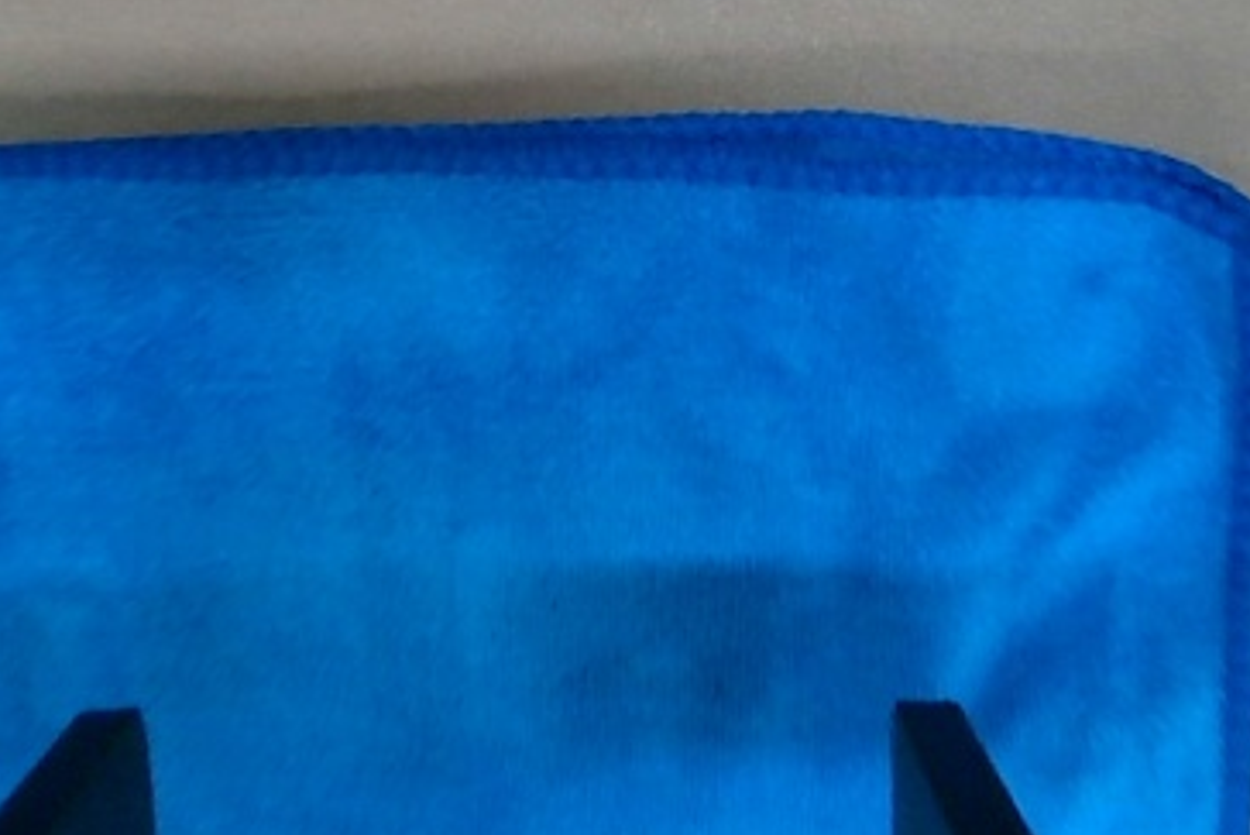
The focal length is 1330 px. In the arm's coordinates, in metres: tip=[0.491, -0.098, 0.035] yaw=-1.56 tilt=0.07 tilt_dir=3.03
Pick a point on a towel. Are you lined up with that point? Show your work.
Towel: pixel (396, 527)
Where the gripper would land: (532, 651)
Gap right in the picture ≈ -0.018 m
Gap up in the picture ≈ 0.018 m
Picture right, in the arm's axes = (cos(yaw), sin(yaw)) = (cos(-1.56), sin(-1.56)) = (0.011, -1.000)
Picture up, in the arm's axes = (-sin(yaw), cos(yaw)) = (1.000, 0.011)
Move = gap right * picture right + gap up * picture up = -0.018 * (0.011, -1.000) + 0.018 * (1.000, 0.011) = (0.018, 0.018) m
New position = tip + move = (0.491, -0.098) + (0.018, 0.018) = (0.509, -0.080) m
Distance to move = sqrt(0.018^2 + 0.018^2) = 0.025 m
Lined up (within 0.02 m)? 0.025 >= 0.02, so no
